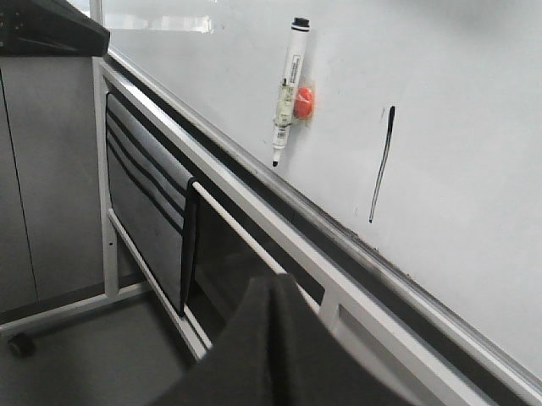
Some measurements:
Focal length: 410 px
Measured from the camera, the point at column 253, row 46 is 43.2 centimeters away.
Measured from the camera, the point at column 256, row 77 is 43.7 centimeters away.
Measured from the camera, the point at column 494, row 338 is 27.4 centimeters away.
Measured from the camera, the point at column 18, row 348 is 115.3 centimeters away.
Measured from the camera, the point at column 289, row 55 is 35.2 centimeters away.
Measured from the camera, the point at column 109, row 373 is 115.7 centimeters away.
